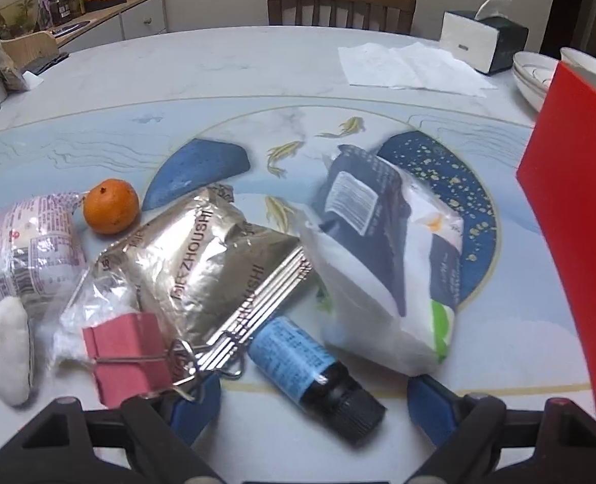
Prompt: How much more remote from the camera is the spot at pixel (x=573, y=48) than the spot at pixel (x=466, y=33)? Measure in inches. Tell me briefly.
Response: Something like 66.7 in.

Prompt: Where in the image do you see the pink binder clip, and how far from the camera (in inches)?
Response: (x=127, y=356), 5.2 in

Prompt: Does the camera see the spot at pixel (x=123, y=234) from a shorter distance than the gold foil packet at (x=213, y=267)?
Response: no

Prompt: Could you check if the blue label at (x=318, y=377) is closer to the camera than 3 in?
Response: no

